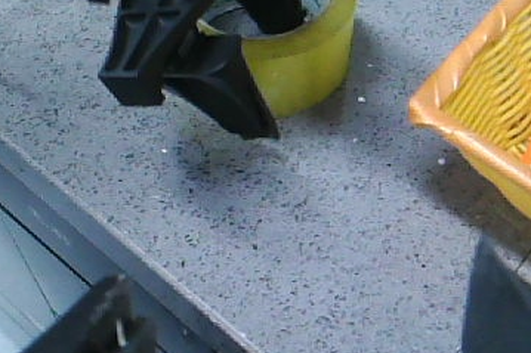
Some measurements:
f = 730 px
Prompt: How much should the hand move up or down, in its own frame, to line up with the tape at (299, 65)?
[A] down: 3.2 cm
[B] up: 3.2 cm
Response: A

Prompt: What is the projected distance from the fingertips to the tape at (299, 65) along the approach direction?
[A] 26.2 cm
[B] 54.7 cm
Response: A

